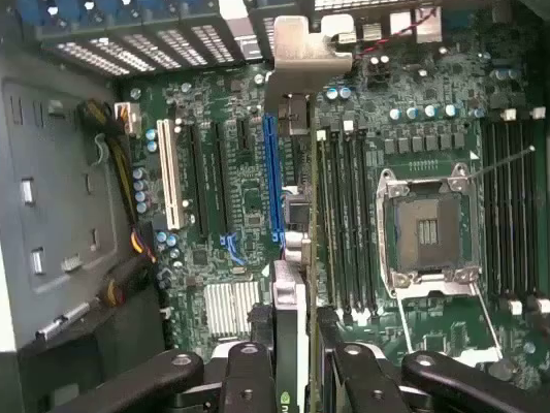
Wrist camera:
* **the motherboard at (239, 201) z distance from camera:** 32.7 centimeters
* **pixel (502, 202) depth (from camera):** 31.0 centimeters
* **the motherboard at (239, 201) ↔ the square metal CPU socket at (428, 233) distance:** 15.1 centimeters
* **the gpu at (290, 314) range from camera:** 13.6 centimeters
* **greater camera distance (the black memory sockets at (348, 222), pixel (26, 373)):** the black memory sockets at (348, 222)
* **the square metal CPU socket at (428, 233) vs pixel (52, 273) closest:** pixel (52, 273)
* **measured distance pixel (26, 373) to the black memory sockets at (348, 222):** 23.0 centimeters
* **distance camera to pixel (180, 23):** 21.6 centimeters
